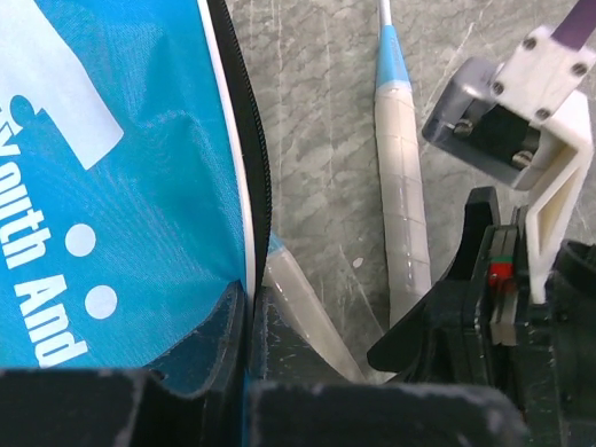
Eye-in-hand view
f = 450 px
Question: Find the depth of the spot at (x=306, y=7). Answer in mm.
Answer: Looks like 307 millimetres.

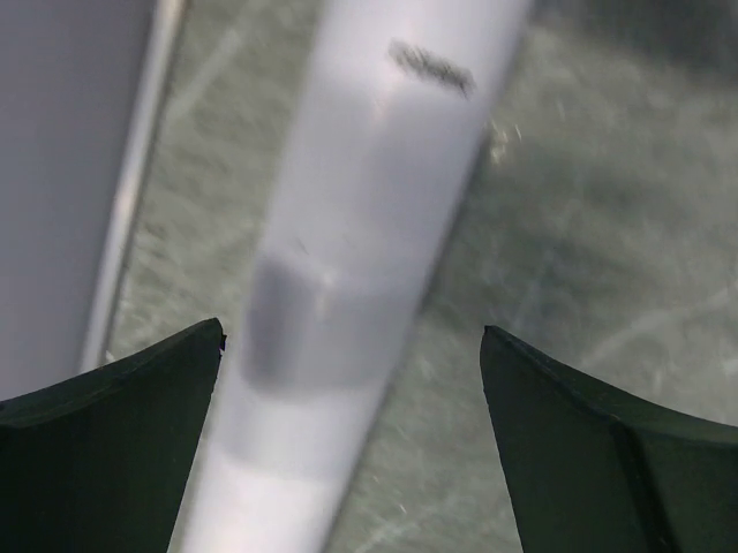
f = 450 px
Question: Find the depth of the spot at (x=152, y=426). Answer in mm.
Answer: Looks like 103 millimetres.

